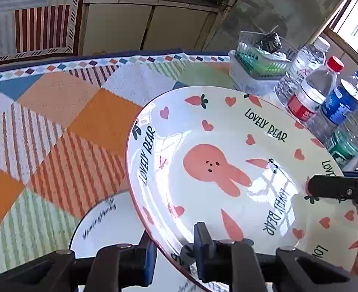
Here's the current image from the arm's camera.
how far away is the green basket @ (259, 64) from the camera in this shot around 56.8 cm
Compute the depth of the surface at (177, 122) in camera coordinates. around 21.0 cm
Please tell me the depth of the surface at (115, 234) as seen from the camera. around 32.1 cm
Which has the lower depth value, the surface at (290, 88) or the surface at (305, 264)? the surface at (305, 264)
distance from camera to the surface at (26, 257)? around 29.1 cm
In terms of depth, which comes first from the camera: the surface at (227, 148) or the surface at (87, 11)? the surface at (227, 148)
